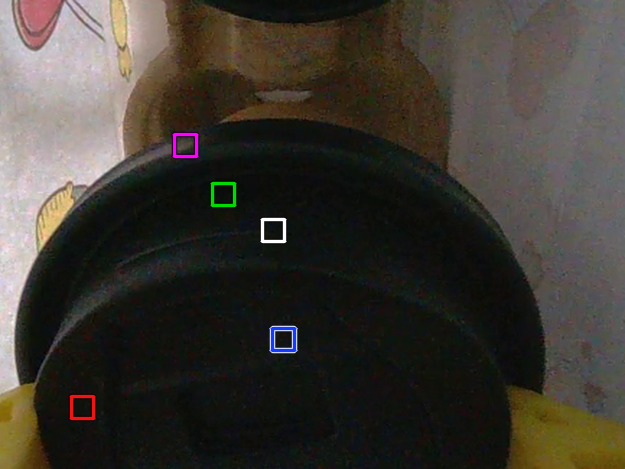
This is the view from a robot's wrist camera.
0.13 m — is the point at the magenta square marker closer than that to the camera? yes
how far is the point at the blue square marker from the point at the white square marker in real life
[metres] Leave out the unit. 0.014
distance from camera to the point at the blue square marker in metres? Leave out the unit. 0.072
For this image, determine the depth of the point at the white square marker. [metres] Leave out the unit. 0.073
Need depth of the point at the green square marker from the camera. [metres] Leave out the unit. 0.079
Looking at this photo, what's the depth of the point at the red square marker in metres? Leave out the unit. 0.075
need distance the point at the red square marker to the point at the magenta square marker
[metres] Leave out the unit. 0.039
